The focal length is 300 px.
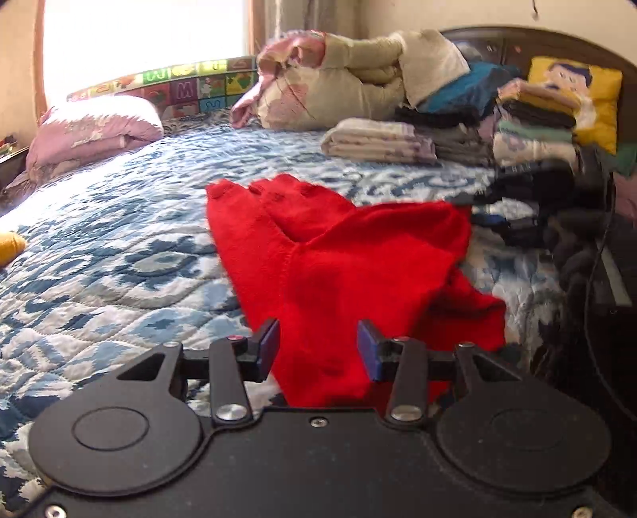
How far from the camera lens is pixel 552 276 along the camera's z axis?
0.855 feet

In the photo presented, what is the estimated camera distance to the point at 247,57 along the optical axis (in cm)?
150.4

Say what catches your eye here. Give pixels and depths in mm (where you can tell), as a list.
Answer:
- pink pillow (92, 128): 883 mm
- rolled duvet (331, 84): 911 mm
- yellow cushion (577, 96)
- blue-and-white quilt (120, 255): 289 mm
- red garment (339, 263)

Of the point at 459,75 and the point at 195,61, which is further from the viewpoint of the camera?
the point at 195,61

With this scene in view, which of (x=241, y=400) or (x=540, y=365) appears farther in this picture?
(x=540, y=365)

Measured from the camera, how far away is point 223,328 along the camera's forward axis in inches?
8.31

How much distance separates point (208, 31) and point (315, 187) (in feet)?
6.147

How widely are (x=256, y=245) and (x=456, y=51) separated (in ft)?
3.744

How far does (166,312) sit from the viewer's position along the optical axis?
22.0 centimetres

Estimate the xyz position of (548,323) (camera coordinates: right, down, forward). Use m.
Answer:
(0.219, 0.064, 0.217)

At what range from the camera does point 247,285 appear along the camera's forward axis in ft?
0.785

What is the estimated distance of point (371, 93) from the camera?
0.933 metres

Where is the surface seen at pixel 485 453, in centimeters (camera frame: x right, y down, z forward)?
(3.2, 3.9, 4.2)

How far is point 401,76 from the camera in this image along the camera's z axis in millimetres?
984

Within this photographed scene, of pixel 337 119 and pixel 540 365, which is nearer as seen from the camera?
pixel 540 365

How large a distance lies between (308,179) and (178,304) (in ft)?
1.120

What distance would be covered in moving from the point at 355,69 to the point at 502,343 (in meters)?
1.047

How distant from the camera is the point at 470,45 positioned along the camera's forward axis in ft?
3.378
